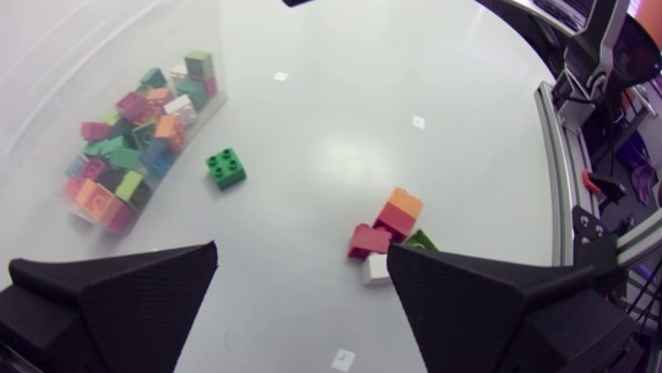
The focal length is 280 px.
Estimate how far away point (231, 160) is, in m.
0.27
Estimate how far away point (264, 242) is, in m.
0.25
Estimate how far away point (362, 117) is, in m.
0.33
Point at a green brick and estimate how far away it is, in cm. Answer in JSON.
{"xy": [224, 167], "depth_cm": 27.1}
